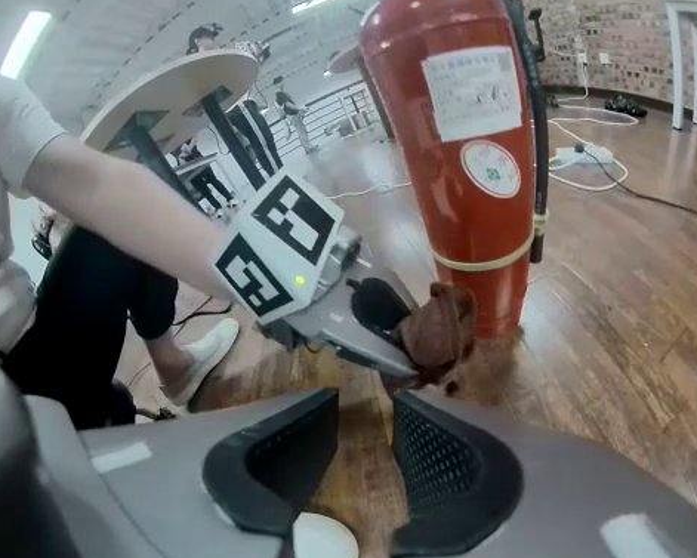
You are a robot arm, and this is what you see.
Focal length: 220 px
Which one is closer up, the extinguisher or the point at (367,280)? Answer in a sentence. -> Checking the extinguisher against the point at (367,280), the one with less depth is the extinguisher.
